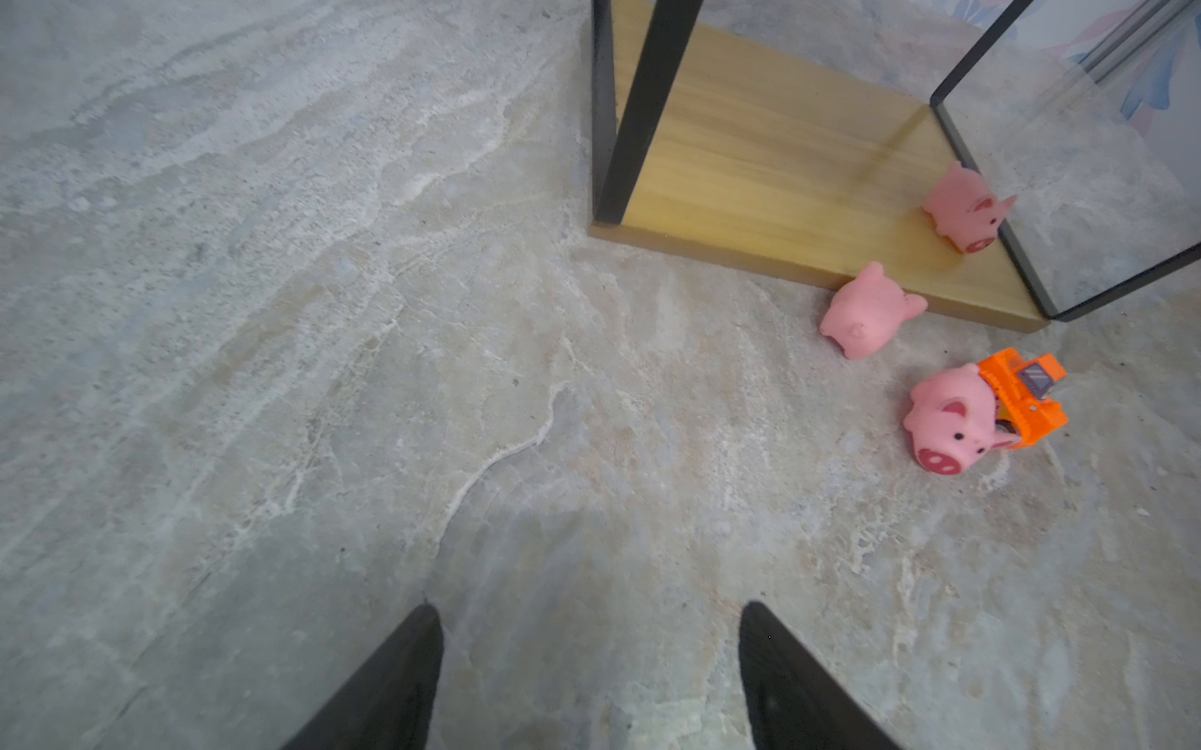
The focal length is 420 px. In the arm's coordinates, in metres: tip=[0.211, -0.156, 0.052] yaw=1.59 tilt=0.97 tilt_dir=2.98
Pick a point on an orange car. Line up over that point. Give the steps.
Orange car: at (1032, 415)
Going straight down, the gripper lands at: (552, 626)
Gap right in the picture ~ 0.227 m
Gap up in the picture ~ 0.082 m
Picture right, in the arm's axes = (cos(yaw), sin(yaw)) = (cos(1.59), sin(1.59)) = (-0.019, 1.000)
Picture up, in the arm's axes = (-sin(yaw), cos(yaw)) = (-1.000, -0.019)
Move = gap right * picture right + gap up * picture up = 0.227 * (-0.019, 1.000) + 0.082 * (-1.000, -0.019) = (-0.086, 0.225) m
Goal = tip + move = (0.211, -0.156) + (-0.086, 0.225) = (0.125, 0.069) m
Distance to move = sqrt((-0.086)**2 + 0.225**2) = 0.241 m
Lined up before the move (within 0.02 m)? 0.241 >= 0.02, so no
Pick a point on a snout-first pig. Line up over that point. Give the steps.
Snout-first pig: at (948, 423)
Going straight down, the gripper lands at: (552, 626)
Gap right in the picture ~ 0.168 m
Gap up in the picture ~ 0.072 m
Picture right, in the arm's axes = (cos(yaw), sin(yaw)) = (cos(1.59), sin(1.59)) = (-0.019, 1.000)
Picture up, in the arm's axes = (-sin(yaw), cos(yaw)) = (-1.000, -0.019)
Move = gap right * picture right + gap up * picture up = 0.168 * (-0.019, 1.000) + 0.072 * (-1.000, -0.019) = (-0.075, 0.167) m
Goal = tip + move = (0.211, -0.156) + (-0.075, 0.167) = (0.136, 0.011) m
Distance to move = sqrt((-0.075)**2 + 0.167**2) = 0.183 m
Lined up before the move (within 0.02 m)? 0.183 >= 0.02, so no
